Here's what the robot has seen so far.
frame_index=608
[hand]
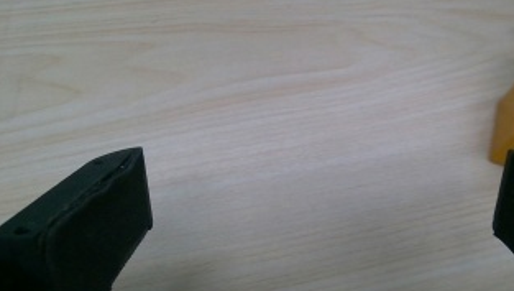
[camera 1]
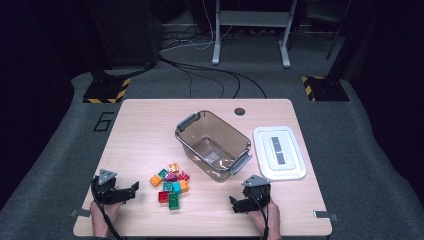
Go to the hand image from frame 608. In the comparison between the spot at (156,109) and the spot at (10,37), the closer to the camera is the spot at (156,109).
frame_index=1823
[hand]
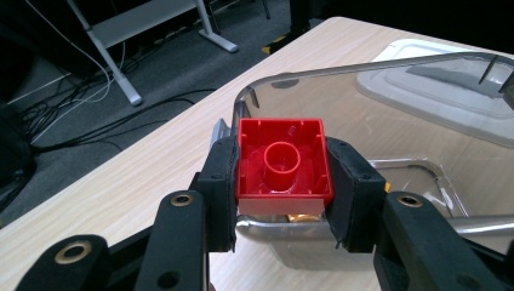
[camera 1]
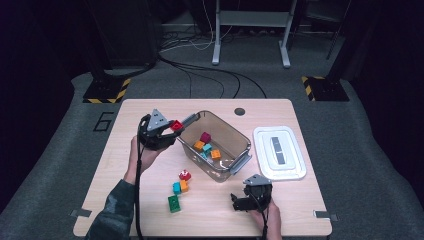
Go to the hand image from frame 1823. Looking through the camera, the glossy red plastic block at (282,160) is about 0.104 m away.
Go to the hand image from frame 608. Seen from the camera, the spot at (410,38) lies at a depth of 0.164 m.
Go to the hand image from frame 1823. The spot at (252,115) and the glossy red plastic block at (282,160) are 0.160 m apart.
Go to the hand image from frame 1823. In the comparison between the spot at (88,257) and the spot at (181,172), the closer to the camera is the spot at (88,257).
